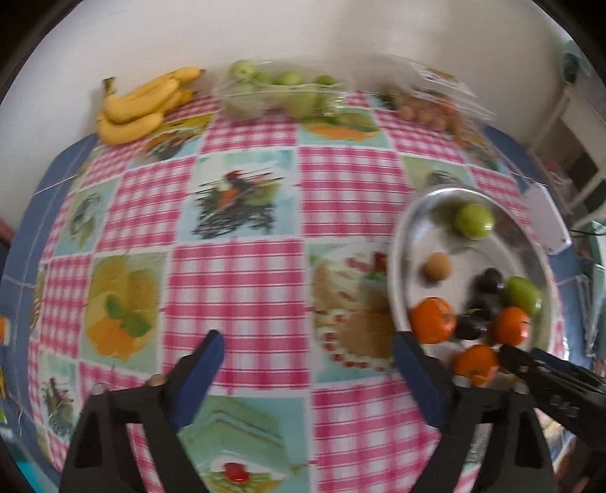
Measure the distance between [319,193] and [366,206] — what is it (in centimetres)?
4.9

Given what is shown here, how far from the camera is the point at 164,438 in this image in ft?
0.136

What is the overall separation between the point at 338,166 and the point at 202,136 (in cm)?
19.0

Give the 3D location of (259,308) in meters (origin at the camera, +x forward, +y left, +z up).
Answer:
(0.178, 0.037, -0.033)

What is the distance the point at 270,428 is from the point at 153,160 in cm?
33.5

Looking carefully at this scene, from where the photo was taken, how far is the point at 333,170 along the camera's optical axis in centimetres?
23.5

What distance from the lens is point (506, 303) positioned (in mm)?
184

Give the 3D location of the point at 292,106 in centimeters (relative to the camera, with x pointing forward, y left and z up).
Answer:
(24.5, 1.8, 20.4)

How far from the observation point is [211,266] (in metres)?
0.190

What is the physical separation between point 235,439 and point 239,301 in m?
0.112

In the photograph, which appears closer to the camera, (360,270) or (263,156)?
(360,270)

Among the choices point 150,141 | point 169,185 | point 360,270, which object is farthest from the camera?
point 150,141

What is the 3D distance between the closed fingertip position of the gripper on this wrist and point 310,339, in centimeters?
4.5

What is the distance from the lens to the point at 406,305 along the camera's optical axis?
174mm

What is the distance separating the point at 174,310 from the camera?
17.3 centimetres

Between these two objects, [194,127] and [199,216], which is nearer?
[199,216]

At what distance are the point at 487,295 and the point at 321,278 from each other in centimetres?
15.8

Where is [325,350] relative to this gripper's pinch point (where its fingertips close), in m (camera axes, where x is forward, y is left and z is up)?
(0.038, -0.014, -0.028)

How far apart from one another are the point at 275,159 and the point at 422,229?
17.4 cm

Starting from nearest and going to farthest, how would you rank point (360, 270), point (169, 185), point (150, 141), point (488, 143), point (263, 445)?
1. point (263, 445)
2. point (360, 270)
3. point (169, 185)
4. point (150, 141)
5. point (488, 143)

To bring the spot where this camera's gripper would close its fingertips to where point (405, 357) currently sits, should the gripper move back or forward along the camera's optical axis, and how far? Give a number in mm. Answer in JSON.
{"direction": "back", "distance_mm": 36}

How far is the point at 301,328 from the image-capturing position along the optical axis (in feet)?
0.571

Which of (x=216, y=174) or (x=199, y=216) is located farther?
(x=216, y=174)

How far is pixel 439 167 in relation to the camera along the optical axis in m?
0.251

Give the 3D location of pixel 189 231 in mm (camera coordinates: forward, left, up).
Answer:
(202, 113, 34)

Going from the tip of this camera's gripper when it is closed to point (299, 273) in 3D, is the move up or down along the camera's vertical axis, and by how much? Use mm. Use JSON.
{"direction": "up", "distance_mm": 29}

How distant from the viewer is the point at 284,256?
196 millimetres
